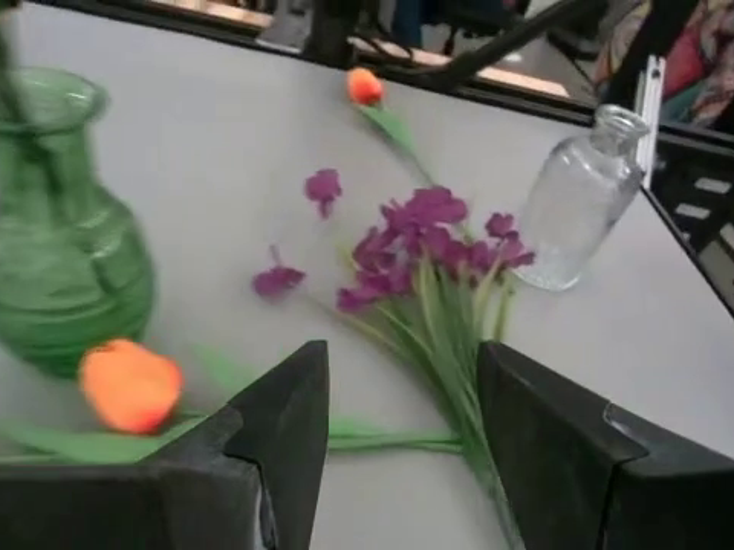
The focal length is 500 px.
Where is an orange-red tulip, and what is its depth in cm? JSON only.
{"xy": [130, 376], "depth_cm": 21.5}
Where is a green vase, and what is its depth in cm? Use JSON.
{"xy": [63, 266], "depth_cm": 19.6}
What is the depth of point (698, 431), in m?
0.305
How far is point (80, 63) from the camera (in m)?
0.481
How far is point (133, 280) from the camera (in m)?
0.221
